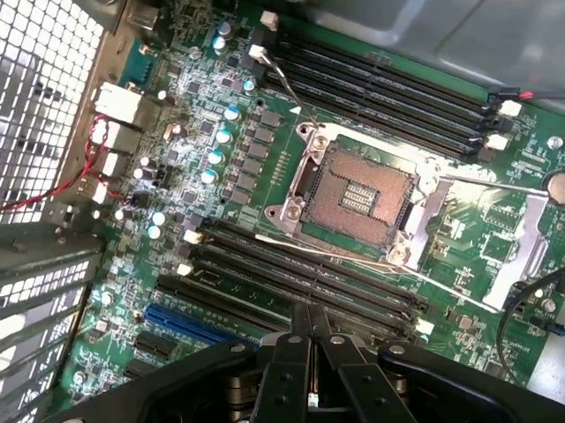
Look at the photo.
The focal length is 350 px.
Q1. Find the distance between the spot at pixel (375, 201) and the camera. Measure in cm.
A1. 21.5 centimeters

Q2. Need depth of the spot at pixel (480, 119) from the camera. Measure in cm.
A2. 20.6 centimeters

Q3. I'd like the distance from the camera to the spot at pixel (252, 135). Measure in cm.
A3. 21.8 centimeters

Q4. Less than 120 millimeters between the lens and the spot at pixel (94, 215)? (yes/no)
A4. no

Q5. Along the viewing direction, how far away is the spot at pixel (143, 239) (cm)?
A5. 22.7 centimeters

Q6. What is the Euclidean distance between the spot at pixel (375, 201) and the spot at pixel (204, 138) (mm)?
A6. 115 millimeters

